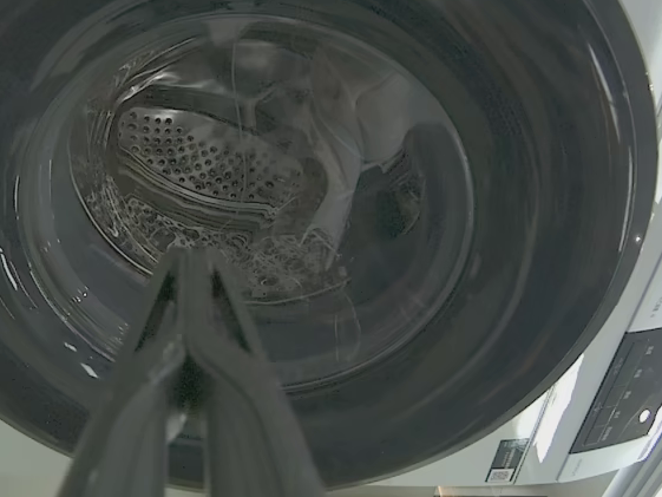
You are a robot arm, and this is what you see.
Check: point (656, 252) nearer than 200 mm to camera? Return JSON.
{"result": false}
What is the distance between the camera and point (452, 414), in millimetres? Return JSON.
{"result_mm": 469}
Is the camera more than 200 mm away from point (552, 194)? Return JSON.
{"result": true}
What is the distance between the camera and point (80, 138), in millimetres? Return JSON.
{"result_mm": 365}
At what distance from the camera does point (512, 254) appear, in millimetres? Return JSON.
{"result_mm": 401}
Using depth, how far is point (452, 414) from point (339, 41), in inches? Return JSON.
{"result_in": 11.4}
